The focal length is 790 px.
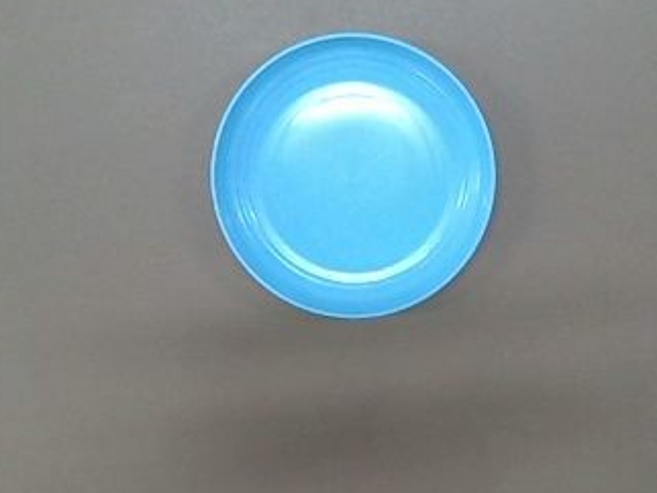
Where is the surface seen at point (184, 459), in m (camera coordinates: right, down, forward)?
(-0.113, 0.168, 0.616)

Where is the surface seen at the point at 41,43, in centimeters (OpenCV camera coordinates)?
(-20.3, -14.4, 57.3)

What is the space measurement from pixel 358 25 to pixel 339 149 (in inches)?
3.42

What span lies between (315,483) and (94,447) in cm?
17.6

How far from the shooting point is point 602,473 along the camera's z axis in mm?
600

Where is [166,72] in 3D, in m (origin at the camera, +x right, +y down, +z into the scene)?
(-0.115, -0.124, 0.572)

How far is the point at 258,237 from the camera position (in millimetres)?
573

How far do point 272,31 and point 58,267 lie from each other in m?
0.24

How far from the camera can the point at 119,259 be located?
23.40 inches

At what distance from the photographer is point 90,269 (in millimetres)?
597

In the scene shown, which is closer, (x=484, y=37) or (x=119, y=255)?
(x=484, y=37)

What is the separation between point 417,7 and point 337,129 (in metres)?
0.10

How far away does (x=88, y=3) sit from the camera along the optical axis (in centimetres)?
56.7

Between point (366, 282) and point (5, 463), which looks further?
point (5, 463)

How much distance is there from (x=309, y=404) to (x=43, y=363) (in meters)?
0.21

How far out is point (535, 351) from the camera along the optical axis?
0.59 m

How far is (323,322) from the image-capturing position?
593 mm

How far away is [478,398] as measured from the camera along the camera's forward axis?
23.46 inches

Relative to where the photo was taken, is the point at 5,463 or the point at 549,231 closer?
the point at 549,231

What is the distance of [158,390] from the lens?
0.61m

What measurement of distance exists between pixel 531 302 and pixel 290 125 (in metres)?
0.22
